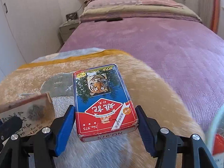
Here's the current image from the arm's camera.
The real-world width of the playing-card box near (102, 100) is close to 5.8 centimetres.
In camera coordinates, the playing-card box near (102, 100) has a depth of 11.8 centimetres.
